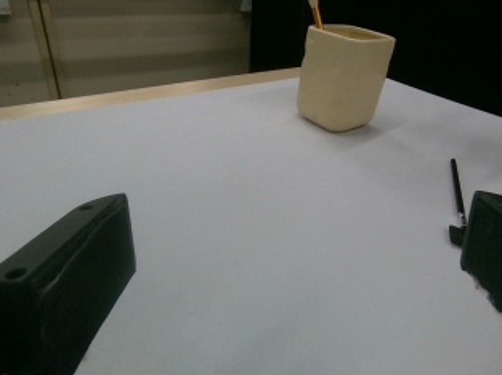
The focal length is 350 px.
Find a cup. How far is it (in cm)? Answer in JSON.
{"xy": [344, 76], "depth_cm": 38.2}
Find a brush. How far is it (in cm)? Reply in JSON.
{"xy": [456, 196], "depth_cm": 33.0}
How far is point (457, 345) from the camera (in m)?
0.197
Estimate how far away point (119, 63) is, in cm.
145.0
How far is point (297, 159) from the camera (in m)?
0.360
